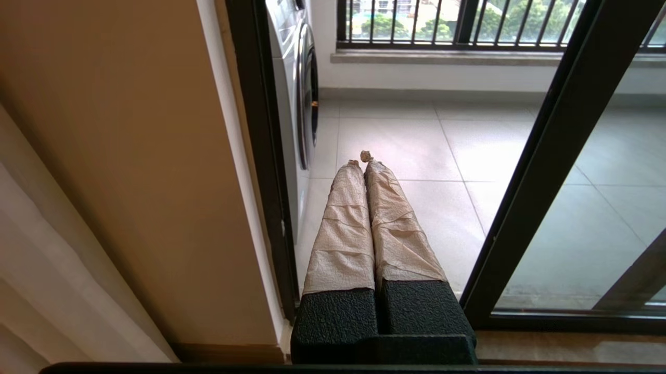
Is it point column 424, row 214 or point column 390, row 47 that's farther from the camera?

Point column 390, row 47

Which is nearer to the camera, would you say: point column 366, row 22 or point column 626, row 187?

Point column 626, row 187

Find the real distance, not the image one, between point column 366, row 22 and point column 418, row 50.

1.2 feet

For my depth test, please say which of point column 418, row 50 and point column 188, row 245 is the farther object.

Point column 418, row 50

